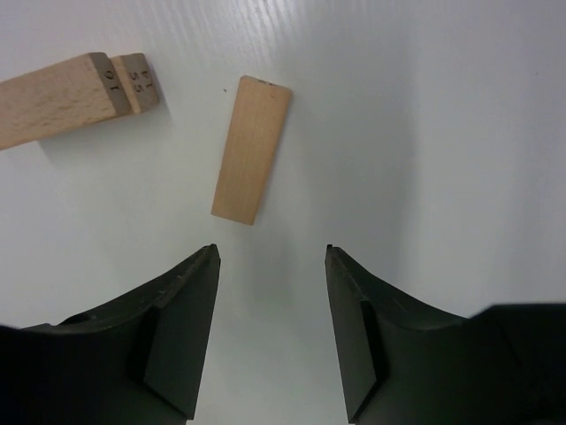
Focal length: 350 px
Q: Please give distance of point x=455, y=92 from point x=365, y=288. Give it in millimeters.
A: 127
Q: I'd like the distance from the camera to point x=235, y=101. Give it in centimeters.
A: 16.8
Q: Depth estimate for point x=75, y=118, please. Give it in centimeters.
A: 14.4
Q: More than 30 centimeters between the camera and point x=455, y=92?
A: no
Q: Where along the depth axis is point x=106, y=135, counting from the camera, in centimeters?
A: 19.0
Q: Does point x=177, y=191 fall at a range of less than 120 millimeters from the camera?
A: no
